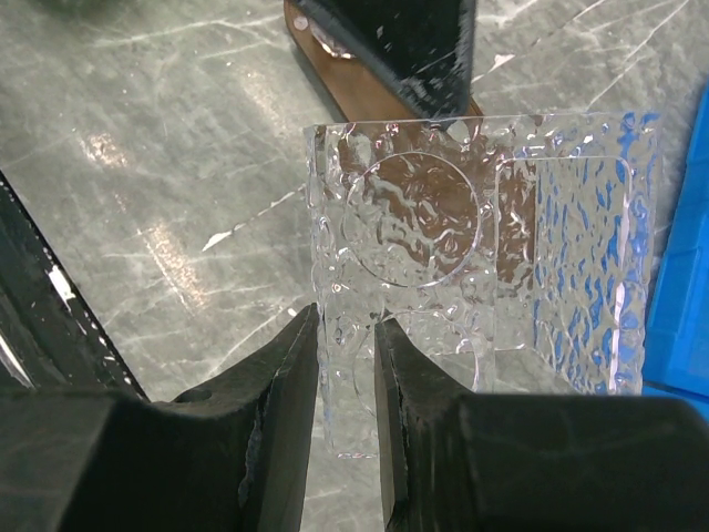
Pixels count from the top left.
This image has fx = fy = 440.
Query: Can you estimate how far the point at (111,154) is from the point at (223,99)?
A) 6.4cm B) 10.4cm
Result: B)
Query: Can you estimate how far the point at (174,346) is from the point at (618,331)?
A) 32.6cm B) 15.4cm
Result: A)
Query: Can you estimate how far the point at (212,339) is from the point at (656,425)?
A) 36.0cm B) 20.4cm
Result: A)
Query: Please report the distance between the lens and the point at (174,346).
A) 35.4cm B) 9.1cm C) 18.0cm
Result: A)
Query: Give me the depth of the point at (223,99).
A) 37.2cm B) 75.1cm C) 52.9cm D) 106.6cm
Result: A)
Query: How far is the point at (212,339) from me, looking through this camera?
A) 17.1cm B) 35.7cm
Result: B)
